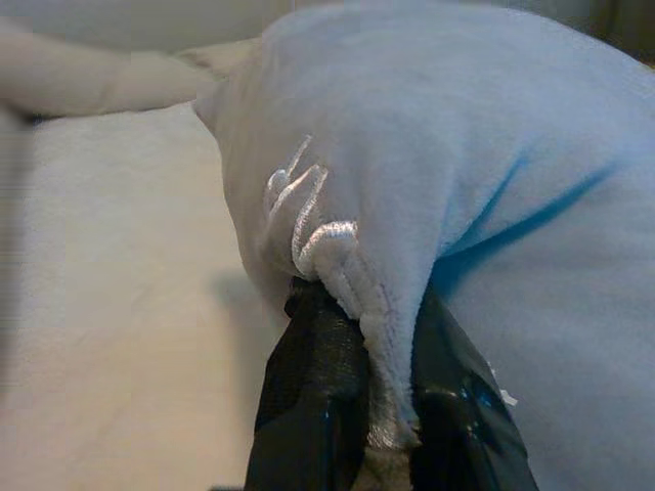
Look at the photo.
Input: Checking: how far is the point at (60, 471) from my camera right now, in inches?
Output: I'd say 11.7 inches.
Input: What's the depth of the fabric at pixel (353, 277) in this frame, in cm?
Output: Close to 6.8 centimetres.
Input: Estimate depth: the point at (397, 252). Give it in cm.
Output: 6.7 centimetres or so.
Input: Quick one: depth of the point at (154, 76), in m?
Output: I'd say 0.992 metres.
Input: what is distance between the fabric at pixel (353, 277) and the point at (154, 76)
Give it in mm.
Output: Around 1102 millimetres.
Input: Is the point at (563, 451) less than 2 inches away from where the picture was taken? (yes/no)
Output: no
